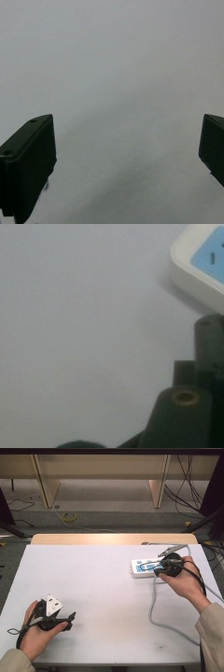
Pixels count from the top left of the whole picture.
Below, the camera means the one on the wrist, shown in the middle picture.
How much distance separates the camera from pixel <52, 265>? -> 240 millimeters
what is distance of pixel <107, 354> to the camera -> 212 millimeters
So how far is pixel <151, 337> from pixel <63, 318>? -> 56 millimeters
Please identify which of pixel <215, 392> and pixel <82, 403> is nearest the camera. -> pixel <215, 392>
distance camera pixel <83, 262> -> 237 millimeters
